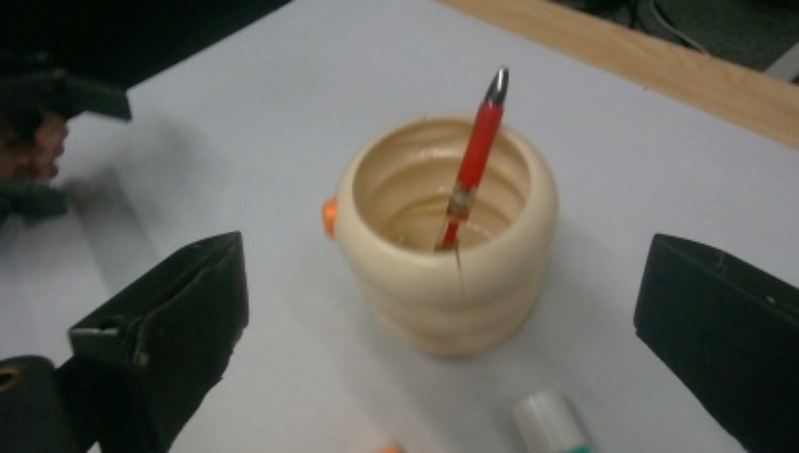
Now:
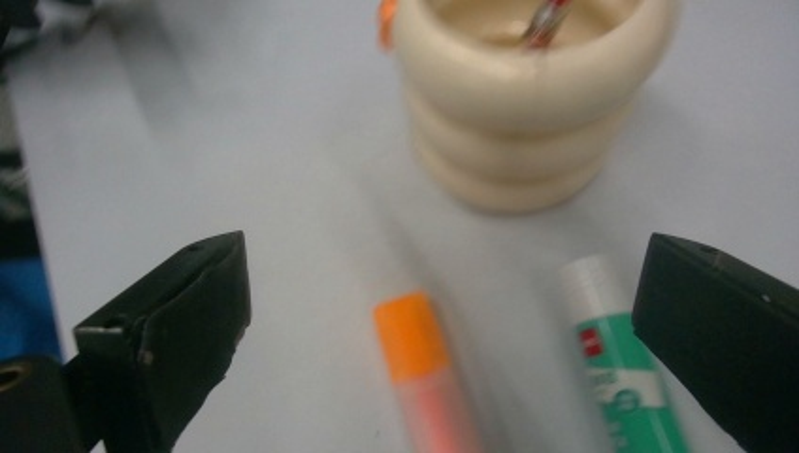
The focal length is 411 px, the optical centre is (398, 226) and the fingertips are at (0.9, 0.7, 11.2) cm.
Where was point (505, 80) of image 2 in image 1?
[432, 267]
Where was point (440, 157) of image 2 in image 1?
[392, 320]
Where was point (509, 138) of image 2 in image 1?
[447, 309]
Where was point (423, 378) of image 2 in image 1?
out of view
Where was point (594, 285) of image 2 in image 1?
[547, 423]
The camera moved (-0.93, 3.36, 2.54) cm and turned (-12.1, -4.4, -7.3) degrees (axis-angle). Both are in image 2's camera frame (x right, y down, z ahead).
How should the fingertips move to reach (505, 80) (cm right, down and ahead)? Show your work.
Same point in image 1: (432, 267)
Lens distortion: small
Corrected for the turn = (432, 267) rotated by (12.1, 4.4, 7.3) degrees = (464, 186)
Parallax in y = 186 - 80 = 106 px
Pixels from centre = 186 - 226 = -40 px
Depth = (focal length * move down - pixels from centre * move ahead) / parallax = (411 * 3.36 - (-40) * 2.54) / 106 = (1380.96 - (-101.6)) / 106 = 1482.56 / 106 = 14.0 cm
Right of the camera = (x - centre x) * depth / focal length = (505 - 398) * 14.0 / 411 = 3.6 cm
Down from the camera = (y - centre y) * depth / focal length = (80 - 226) * 14.0 / 411 = -5.0 cm
Offset = (right, down, depth) - fingertips = (3.6, -5.0, 14.0) - (0.9, 0.7, 11.2) = (2.7, -5.7, 2.8) cm
Between the fingers? no
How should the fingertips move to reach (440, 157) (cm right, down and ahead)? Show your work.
Same point in image 1: (392, 320)
Lens distortion: small
Corrected for the turn = (392, 320) rotated by (12.1, 4.4, 7.3) degrees = (417, 232)
Parallax in y = 232 - 157 = 75 px
Pixels from centre = 232 - 226 = 6 px
Depth = (focal length * move down - pixels from centre * move ahead) / parallax = (411 * 3.36 - 6 * 2.54) / 75 = (1380.96 - 15.24) / 75 = 1365.72 / 75 = 18.2 cm
Right of the camera = (x - centre x) * depth / focal length = (440 - 398) * 18.2 / 411 = 1.9 cm
Down from the camera = (y - centre y) * depth / focal length = (157 - 226) * 18.2 / 411 = -3.1 cm
Offset = (right, down, depth) - fingertips = (1.9, -3.1, 18.2) - (0.9, 0.7, 11.2) = (1.0, -3.8, 7.0) cm
Between the fingers? no
